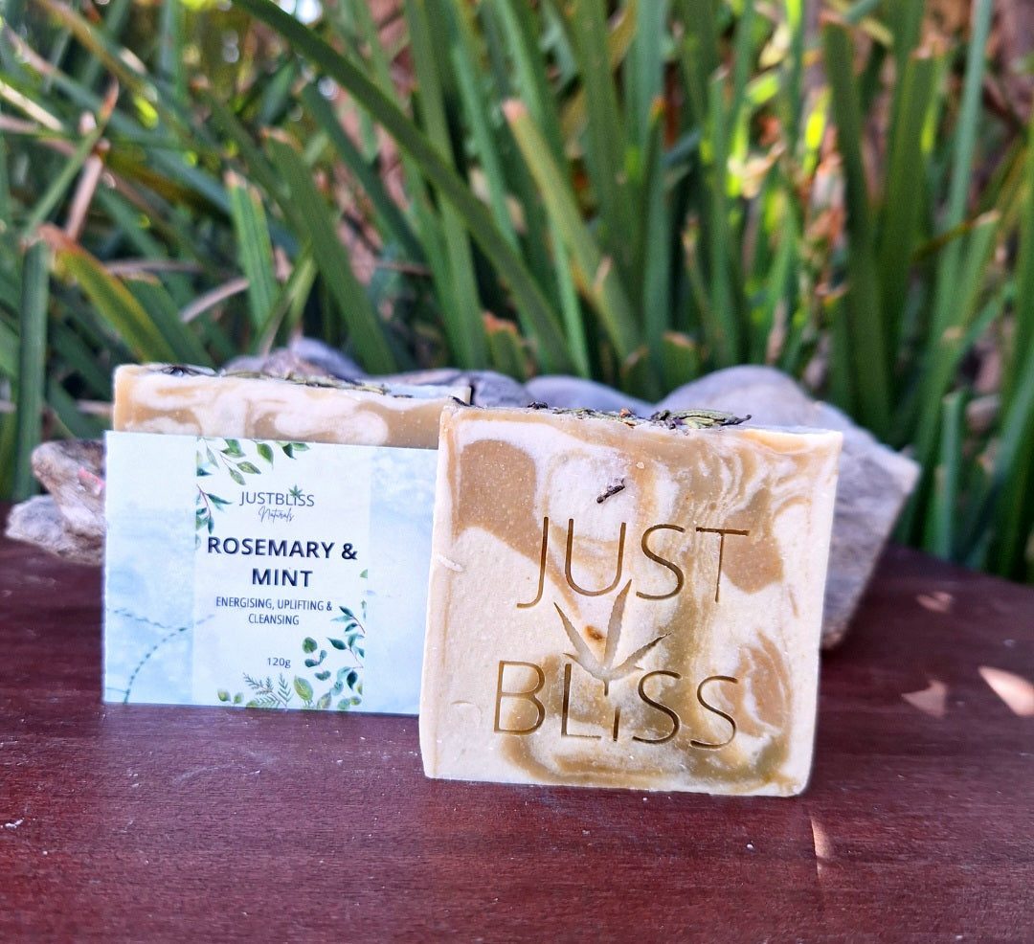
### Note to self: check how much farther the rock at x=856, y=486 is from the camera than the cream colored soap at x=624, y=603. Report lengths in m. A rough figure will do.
0.09 meters, approximately.

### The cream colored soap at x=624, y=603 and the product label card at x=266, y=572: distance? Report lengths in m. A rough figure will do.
Estimated: 0.08 meters.

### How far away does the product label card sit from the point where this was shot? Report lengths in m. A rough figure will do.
The depth is 0.26 meters.

